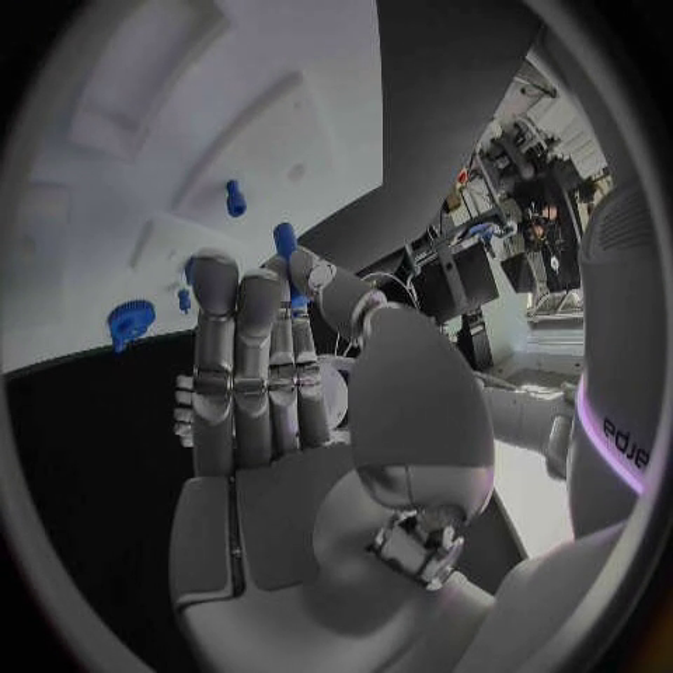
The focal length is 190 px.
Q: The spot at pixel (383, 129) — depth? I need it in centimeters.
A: The depth is 12.4 centimeters.
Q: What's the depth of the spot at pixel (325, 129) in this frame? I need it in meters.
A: I'd say 0.105 meters.
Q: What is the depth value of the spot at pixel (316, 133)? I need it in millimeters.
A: Roughly 106 millimeters from the viewpoint.
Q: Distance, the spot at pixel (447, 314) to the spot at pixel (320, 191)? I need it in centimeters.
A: 114.3 centimeters or so.
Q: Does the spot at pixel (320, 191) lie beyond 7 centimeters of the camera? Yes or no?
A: yes
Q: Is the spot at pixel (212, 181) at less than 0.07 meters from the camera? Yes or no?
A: no
